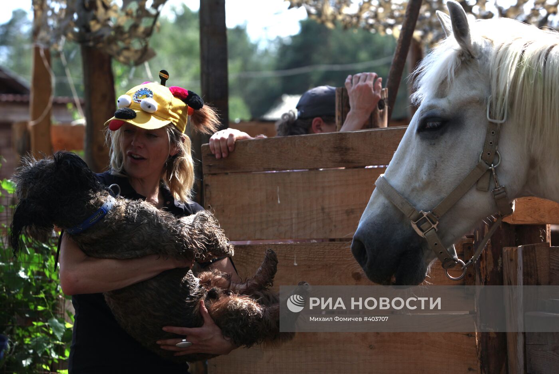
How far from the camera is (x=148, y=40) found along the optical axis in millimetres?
5828

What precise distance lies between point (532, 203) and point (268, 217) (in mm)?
1276

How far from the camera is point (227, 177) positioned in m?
2.86

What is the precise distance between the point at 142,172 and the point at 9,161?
39.8 feet

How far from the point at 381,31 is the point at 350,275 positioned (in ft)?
13.4

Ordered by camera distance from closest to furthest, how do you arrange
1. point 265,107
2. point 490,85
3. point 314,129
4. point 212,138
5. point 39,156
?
point 490,85
point 212,138
point 314,129
point 39,156
point 265,107

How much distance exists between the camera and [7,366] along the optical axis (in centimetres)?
356

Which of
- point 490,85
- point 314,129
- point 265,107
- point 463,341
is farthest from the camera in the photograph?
point 265,107

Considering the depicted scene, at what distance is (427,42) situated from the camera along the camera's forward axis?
6.05 m

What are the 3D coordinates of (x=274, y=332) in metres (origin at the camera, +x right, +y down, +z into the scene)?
(-0.02, 0.60, 2.11)

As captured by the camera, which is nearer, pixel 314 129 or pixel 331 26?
pixel 314 129

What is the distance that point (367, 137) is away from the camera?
99.4 inches

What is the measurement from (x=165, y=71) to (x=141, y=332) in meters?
1.25

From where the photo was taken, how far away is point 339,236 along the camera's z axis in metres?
2.60

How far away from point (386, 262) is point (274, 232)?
951 mm

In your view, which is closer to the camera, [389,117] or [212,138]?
[212,138]

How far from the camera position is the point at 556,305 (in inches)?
79.1

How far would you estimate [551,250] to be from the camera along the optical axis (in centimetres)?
207

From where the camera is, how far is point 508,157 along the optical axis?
181 cm

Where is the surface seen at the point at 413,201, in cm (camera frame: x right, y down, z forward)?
(50, 5, 191)

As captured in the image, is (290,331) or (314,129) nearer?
(290,331)

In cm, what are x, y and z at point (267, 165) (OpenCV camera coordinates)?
(-7, -12, 277)

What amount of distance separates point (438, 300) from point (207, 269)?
3.55 ft
